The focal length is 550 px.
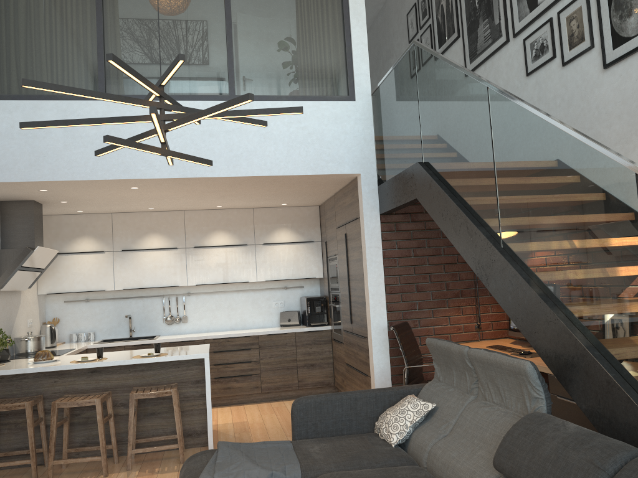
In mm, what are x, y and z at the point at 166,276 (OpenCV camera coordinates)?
(-1875, 464, 6801)

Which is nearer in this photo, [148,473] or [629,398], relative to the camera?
[629,398]

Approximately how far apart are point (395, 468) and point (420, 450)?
313 mm

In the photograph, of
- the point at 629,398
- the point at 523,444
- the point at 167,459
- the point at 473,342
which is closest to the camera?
the point at 629,398

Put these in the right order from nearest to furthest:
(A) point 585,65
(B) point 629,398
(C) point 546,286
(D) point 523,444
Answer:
1. (B) point 629,398
2. (D) point 523,444
3. (C) point 546,286
4. (A) point 585,65

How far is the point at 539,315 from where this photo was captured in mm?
2713

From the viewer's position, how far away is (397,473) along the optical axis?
112 inches

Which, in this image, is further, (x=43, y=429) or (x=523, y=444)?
(x=43, y=429)

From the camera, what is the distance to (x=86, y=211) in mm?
6551

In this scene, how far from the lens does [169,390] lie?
454 cm

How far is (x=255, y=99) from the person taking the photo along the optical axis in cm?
510

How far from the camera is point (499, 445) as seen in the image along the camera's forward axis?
8.05ft

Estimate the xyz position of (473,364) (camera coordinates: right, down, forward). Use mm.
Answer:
(877, 714, 3143)

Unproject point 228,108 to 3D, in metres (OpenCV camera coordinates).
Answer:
(-0.34, -0.49, 2.09)

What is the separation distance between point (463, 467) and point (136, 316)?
5.26 m

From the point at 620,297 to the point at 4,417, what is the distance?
475 centimetres

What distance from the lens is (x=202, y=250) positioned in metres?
6.91

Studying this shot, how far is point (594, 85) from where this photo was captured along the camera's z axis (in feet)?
13.1

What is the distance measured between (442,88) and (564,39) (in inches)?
49.6

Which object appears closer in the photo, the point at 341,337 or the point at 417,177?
the point at 417,177

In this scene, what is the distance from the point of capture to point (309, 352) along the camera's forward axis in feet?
22.3

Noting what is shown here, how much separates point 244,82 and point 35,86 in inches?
127

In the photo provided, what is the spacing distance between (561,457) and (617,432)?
305 millimetres
